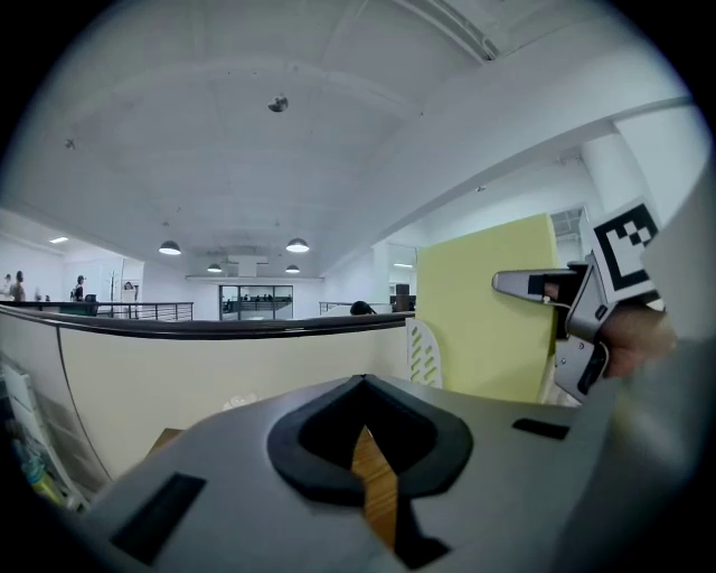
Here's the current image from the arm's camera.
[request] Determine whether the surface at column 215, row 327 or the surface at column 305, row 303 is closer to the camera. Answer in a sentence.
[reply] It looks like the surface at column 215, row 327 is nearer.
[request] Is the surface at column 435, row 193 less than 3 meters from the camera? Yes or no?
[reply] Yes.
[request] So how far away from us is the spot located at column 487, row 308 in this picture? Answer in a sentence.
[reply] I'd say 0.19 meters.
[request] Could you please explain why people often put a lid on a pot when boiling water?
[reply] A lid traps heat and steam, so the water boils faster and uses less energy.
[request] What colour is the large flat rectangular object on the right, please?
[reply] It is pale yellow.
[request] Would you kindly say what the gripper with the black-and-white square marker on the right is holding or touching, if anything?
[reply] It appears to be gripping or touching the large yellow rectangular object.
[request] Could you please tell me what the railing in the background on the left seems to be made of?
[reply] Dark metal
